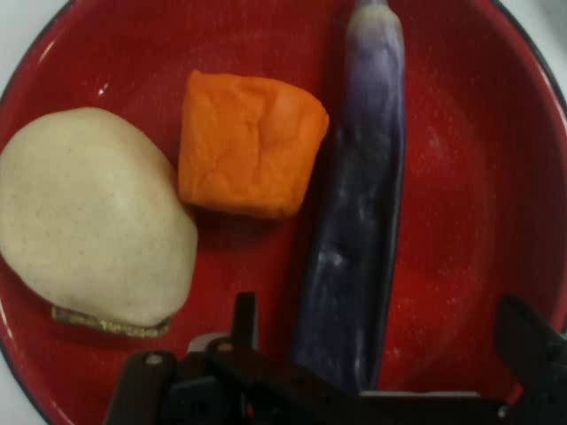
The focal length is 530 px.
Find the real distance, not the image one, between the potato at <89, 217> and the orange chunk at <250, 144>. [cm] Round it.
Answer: roughly 6 cm
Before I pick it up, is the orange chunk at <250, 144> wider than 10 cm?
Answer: no
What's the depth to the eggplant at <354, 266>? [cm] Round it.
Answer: roughly 21 cm
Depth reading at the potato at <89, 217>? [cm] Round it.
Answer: roughly 20 cm
